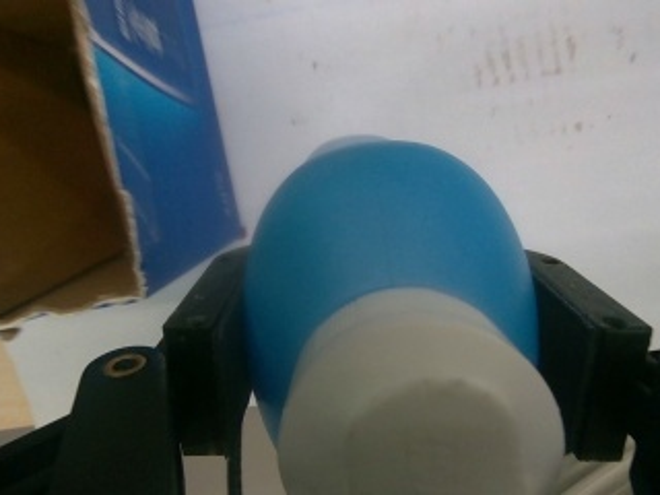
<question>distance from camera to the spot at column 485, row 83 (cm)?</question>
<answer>34.4 cm</answer>
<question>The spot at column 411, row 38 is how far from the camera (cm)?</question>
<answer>34.0 cm</answer>
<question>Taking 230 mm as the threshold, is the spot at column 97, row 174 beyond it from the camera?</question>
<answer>yes</answer>
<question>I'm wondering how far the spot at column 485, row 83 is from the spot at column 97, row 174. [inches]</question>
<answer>11.7 in</answer>
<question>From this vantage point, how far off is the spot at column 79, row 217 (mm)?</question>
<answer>288 mm</answer>
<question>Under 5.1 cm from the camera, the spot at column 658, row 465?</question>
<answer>no</answer>
